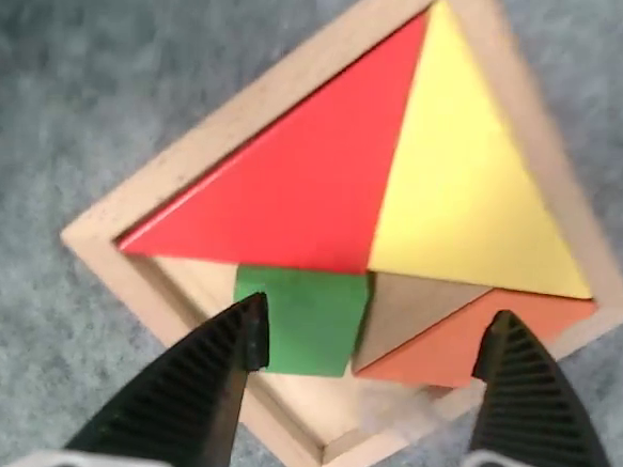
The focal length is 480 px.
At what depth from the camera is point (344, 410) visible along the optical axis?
0.16 m

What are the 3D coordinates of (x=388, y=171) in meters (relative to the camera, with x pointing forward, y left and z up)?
(0.127, -0.020, 0.016)

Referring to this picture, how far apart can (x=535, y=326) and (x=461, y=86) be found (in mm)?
78

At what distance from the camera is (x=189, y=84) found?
12.3cm

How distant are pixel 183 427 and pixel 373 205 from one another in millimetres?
73

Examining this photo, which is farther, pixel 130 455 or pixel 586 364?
pixel 586 364

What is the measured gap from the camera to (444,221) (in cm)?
13.3

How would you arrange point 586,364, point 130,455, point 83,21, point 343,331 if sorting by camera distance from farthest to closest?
point 586,364
point 343,331
point 83,21
point 130,455

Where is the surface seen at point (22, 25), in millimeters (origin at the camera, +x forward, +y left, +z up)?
(115, 69, 50)

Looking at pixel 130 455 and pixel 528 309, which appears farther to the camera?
pixel 528 309

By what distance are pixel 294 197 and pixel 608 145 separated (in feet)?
0.29

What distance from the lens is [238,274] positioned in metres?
0.13

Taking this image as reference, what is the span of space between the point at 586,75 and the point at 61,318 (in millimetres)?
164

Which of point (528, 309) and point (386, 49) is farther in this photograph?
point (528, 309)

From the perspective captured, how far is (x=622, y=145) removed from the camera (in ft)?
0.45

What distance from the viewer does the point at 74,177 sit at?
0.13 meters

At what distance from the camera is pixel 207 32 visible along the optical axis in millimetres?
119

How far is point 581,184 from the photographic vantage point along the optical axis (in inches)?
5.55

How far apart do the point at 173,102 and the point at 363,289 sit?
0.235ft

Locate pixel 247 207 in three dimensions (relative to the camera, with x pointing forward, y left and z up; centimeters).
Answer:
(12.9, 1.7, 0.7)

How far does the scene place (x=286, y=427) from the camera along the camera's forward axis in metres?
0.16

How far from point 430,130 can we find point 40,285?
119 millimetres

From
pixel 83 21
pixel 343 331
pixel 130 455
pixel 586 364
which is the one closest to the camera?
pixel 130 455
